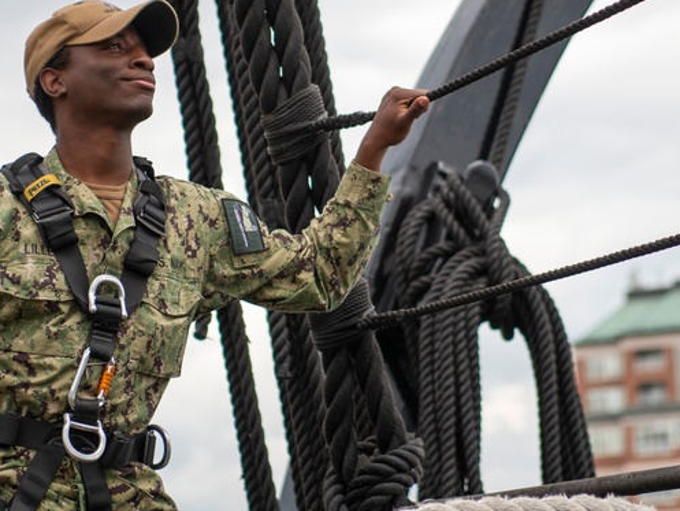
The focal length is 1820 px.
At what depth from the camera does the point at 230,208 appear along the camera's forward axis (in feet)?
10.0

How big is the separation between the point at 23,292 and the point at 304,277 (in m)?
0.52

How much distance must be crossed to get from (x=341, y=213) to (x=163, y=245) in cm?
31

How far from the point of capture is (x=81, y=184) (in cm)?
291

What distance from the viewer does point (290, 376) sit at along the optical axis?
392 centimetres

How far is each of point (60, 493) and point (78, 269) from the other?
34 cm

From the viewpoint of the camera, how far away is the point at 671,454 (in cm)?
7488

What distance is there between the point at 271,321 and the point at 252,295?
0.82 meters

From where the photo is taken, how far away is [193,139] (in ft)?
14.1

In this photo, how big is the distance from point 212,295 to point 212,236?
0.34ft

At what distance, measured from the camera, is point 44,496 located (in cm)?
271

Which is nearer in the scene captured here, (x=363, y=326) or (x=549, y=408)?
(x=363, y=326)

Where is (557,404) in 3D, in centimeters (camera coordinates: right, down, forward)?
(55, 38, 459)

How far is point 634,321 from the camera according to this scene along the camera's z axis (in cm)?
7922

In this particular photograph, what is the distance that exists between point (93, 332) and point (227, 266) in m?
0.34

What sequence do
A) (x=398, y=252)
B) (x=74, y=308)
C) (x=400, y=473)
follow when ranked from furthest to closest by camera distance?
(x=398, y=252) > (x=400, y=473) > (x=74, y=308)

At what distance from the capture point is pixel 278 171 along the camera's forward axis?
350 cm

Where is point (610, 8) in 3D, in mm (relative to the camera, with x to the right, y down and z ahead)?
(430, -391, 2873)

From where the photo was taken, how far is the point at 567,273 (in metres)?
3.11

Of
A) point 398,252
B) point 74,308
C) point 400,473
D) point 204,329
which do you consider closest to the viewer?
point 74,308

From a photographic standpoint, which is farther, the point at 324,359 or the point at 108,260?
the point at 324,359

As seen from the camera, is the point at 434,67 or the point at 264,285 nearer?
the point at 264,285

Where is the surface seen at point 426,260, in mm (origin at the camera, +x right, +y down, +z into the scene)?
(220, 14, 4643)
